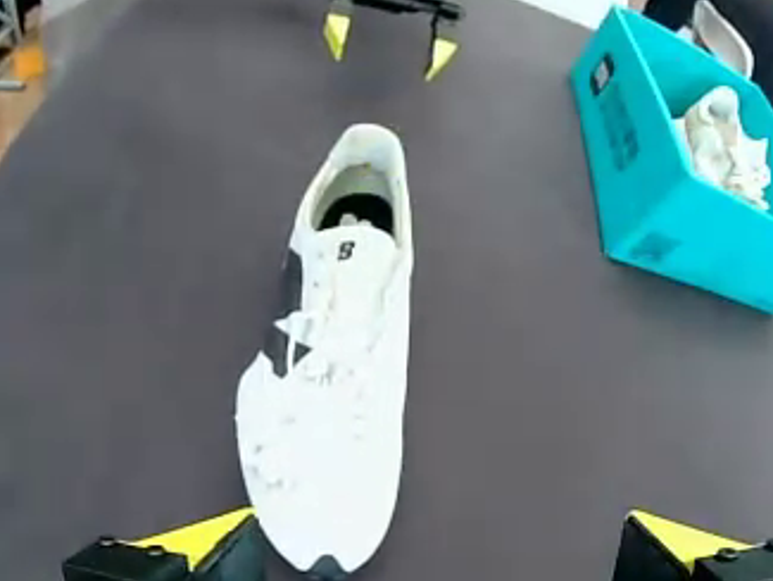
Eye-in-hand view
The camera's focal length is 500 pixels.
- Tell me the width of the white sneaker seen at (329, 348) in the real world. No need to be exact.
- 9 centimeters
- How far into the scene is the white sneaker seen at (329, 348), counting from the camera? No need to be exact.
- 29 centimeters
